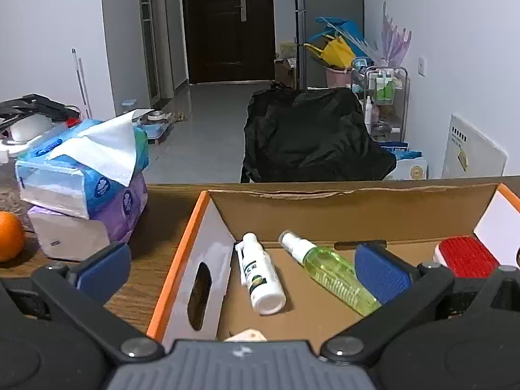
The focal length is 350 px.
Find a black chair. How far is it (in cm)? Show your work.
Position in the image: (311, 135)
Opposite edges: (243, 134), (369, 132)
Apparent size = sqrt((369 - 243)^2 + (134 - 132)^2) = 126 px
Real size: about 51.2 cm
Distance from the camera = focal length * real size / apparent size = 350 * 51.2 / 126 = 142.2 cm
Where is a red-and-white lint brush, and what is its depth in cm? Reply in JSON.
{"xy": [467, 255], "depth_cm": 26.3}
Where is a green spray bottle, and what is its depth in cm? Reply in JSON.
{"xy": [333, 274], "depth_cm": 28.7}
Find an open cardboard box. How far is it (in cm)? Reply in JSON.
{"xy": [348, 204], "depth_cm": 34.3}
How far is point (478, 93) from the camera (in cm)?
106.2
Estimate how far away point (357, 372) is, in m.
0.051
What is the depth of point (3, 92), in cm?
252.6
